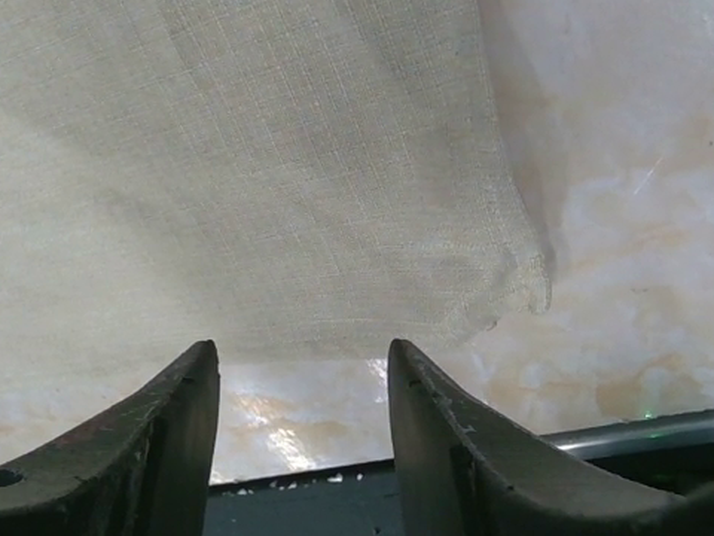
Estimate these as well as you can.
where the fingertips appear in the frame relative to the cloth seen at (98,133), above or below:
Below.
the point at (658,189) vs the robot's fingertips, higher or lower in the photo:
Higher.
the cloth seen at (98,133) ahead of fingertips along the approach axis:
0.084 m.
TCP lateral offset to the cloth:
0.067 m left.
